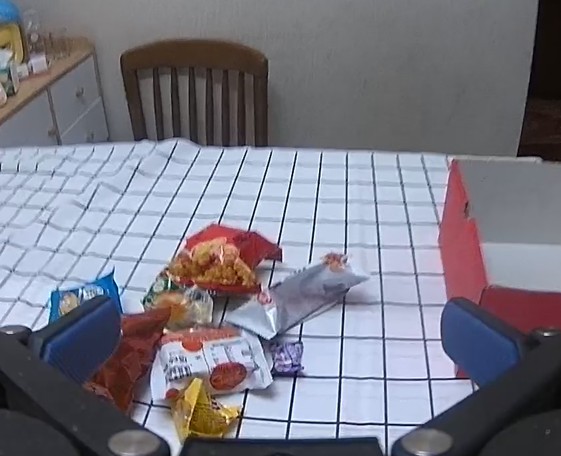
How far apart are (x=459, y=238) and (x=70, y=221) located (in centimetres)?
47.5

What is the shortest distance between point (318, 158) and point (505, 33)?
0.885m

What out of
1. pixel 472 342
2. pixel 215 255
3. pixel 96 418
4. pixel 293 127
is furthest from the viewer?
pixel 293 127

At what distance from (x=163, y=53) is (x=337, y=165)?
2.626 feet

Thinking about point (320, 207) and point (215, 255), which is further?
point (320, 207)

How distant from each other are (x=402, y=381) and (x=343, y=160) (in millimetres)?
403

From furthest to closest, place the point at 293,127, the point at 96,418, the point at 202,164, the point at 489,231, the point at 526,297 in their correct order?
the point at 293,127, the point at 202,164, the point at 489,231, the point at 526,297, the point at 96,418

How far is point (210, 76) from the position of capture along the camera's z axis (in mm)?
1313

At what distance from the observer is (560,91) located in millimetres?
2848

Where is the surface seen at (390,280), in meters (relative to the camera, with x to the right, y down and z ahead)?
(0.115, 0.056, 0.511)

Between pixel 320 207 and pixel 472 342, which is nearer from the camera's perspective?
pixel 472 342

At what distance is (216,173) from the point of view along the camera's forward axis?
710 millimetres

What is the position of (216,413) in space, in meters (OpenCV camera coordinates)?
(-0.049, 0.141, 0.358)

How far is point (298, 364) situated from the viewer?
41.3cm

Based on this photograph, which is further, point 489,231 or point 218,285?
point 489,231

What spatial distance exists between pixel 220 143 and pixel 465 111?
73.5 cm

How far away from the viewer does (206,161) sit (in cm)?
74.3

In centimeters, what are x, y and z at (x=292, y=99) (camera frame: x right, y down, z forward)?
(3.5, -36.7, 139.1)

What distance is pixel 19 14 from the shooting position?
1.244 meters

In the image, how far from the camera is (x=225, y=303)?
1.605 ft

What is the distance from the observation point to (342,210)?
621 millimetres

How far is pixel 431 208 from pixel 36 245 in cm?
50.4

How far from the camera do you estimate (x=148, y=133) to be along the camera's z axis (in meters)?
1.455
